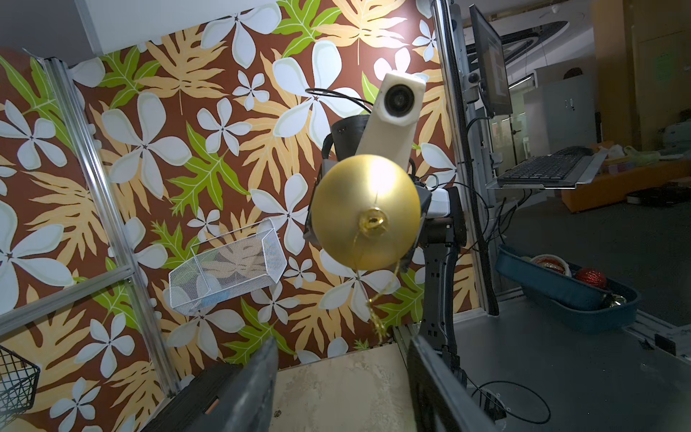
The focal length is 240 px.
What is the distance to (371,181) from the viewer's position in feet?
0.373

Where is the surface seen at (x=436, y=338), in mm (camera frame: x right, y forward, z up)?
(169, 444, -214)

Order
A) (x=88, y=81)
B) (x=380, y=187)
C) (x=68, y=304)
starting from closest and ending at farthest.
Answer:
(x=380, y=187) → (x=68, y=304) → (x=88, y=81)

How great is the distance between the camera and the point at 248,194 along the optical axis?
704 millimetres

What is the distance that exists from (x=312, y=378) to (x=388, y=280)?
331mm

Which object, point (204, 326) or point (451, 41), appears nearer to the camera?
point (451, 41)

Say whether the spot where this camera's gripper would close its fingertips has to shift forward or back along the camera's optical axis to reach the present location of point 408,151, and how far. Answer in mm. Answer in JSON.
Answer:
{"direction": "forward", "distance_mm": 107}

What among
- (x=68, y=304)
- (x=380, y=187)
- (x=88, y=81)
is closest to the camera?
(x=380, y=187)

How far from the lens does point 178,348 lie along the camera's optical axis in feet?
2.560

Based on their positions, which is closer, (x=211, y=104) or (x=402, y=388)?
(x=402, y=388)

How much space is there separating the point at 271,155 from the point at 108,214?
49.4 centimetres

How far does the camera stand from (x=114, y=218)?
70.1cm

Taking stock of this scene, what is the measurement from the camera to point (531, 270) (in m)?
0.629

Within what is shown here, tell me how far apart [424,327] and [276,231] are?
18.31 inches

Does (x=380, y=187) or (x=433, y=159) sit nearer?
(x=380, y=187)

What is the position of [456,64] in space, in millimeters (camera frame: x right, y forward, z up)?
(295, 635, 368)

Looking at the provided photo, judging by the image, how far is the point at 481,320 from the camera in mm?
710

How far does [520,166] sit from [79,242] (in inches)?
47.00

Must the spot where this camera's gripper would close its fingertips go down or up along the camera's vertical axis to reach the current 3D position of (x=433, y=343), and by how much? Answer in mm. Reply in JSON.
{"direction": "down", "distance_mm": 173}

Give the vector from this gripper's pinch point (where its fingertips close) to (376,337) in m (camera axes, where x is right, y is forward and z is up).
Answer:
(0.105, 0.688, -0.324)

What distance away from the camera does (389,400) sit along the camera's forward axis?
0.546m

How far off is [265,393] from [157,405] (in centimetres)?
97.8

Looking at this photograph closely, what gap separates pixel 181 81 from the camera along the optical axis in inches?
26.05

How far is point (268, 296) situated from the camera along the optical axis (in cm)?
75.5

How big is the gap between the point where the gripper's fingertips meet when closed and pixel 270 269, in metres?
0.550

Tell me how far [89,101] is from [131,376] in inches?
28.73

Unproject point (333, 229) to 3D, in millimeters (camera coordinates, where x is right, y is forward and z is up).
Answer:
(-5, 113, -7)
